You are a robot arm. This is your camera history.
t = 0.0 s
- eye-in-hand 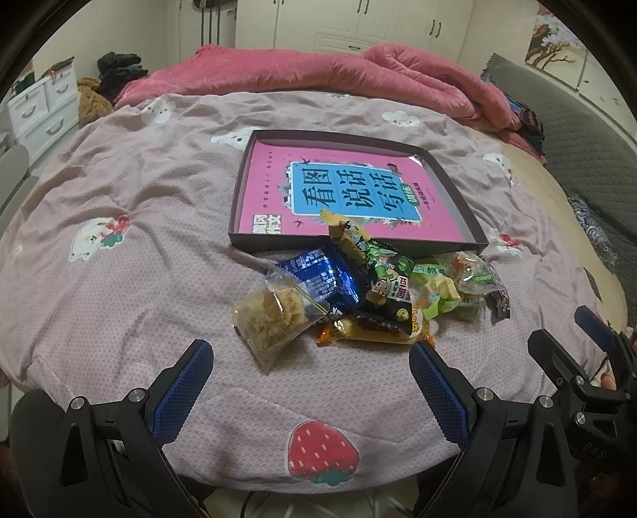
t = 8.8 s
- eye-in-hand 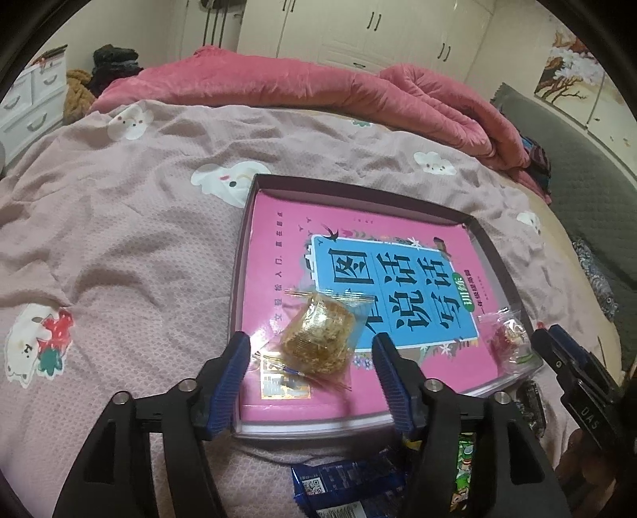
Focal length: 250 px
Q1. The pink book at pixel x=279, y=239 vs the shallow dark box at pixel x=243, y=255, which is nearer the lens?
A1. shallow dark box

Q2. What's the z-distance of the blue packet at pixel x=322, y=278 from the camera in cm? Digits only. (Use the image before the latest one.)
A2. 19

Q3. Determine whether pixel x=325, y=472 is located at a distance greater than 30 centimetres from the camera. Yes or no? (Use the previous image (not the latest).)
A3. No

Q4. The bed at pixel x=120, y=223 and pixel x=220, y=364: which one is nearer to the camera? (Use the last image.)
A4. pixel x=220, y=364

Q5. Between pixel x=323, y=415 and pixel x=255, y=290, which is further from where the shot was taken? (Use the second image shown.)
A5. pixel x=255, y=290

